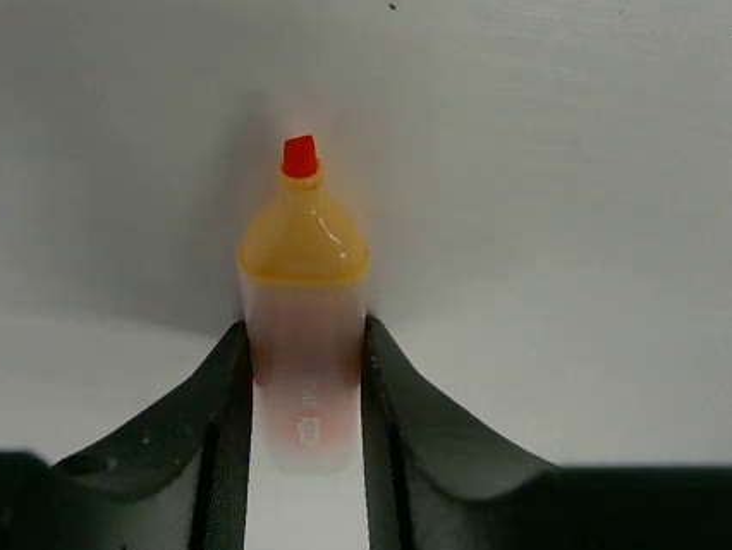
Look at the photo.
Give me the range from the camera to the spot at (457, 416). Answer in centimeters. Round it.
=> 10
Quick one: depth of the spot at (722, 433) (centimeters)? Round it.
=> 20
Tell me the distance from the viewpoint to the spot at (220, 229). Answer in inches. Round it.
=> 5
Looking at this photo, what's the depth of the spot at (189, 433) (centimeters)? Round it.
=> 9
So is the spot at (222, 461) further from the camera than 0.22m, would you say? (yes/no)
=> no
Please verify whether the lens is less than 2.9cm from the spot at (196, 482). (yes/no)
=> no
